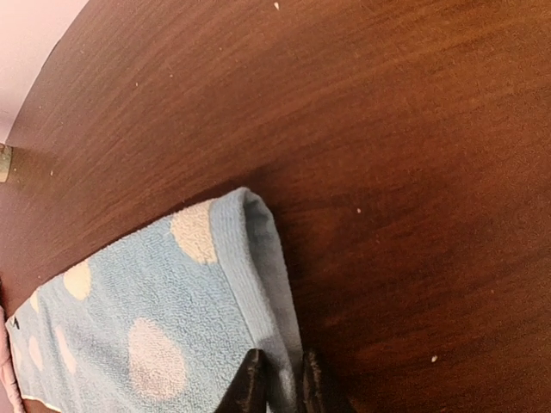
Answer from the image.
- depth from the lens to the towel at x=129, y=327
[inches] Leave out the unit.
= 5.6
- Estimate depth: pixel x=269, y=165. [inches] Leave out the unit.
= 4.4
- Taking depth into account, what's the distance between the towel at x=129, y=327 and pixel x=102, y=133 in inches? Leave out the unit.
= 5.3
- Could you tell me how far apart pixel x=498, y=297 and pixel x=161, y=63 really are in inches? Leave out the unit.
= 8.0
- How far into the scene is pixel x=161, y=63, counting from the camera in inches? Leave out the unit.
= 6.2
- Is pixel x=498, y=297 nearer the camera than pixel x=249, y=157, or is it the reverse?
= pixel x=498, y=297
